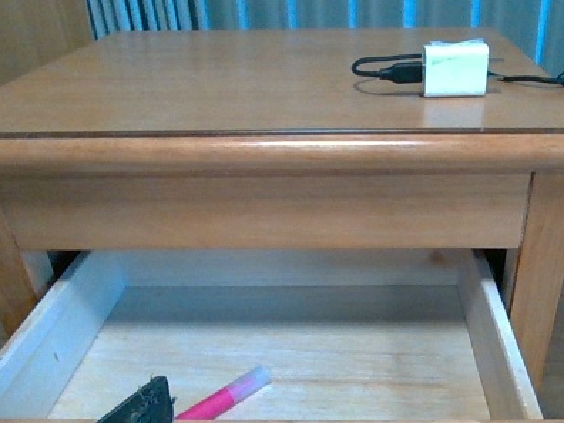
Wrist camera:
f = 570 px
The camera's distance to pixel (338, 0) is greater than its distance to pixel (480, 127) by 1060 millimetres.
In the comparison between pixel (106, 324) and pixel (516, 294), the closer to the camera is pixel (516, 294).
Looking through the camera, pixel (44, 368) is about 435 millimetres away.
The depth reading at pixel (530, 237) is 390 millimetres.
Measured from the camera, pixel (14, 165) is 403 millimetres away.
